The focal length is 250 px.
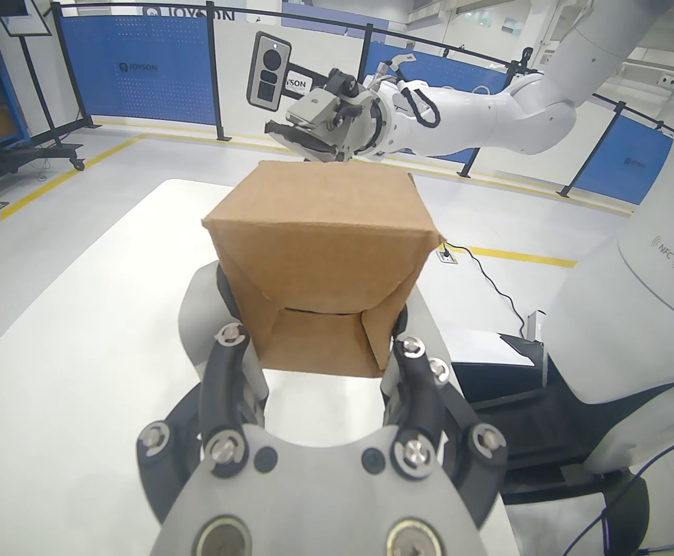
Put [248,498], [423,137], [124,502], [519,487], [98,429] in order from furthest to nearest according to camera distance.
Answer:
1. [519,487]
2. [423,137]
3. [98,429]
4. [124,502]
5. [248,498]

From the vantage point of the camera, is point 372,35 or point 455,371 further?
point 372,35

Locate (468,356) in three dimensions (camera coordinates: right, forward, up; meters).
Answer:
(0.403, 0.680, -0.201)

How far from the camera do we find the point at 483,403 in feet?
2.13

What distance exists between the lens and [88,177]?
1.82 m

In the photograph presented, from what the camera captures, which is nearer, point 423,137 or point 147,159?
point 423,137

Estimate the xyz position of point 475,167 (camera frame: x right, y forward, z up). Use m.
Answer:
(1.961, 3.139, 1.475)

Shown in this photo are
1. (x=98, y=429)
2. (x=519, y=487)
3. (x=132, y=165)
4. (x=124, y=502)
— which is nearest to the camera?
(x=124, y=502)

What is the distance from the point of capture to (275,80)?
0.26 m

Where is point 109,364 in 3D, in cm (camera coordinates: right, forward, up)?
(-24.9, 28.2, -9.6)

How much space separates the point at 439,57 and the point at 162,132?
3037 mm

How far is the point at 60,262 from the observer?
117.6 centimetres

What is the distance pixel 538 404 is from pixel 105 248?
99.0 centimetres

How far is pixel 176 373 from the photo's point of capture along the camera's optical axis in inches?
11.40

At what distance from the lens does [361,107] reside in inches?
8.76

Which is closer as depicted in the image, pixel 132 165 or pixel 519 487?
pixel 519 487

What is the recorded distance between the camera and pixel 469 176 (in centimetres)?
306.2

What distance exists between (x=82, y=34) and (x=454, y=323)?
160.65 inches

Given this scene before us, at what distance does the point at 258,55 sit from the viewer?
0.24m

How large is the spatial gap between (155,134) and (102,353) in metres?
3.37

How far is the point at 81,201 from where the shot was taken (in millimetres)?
1576

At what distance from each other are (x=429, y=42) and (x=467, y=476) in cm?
340.0

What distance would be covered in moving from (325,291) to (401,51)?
3197mm
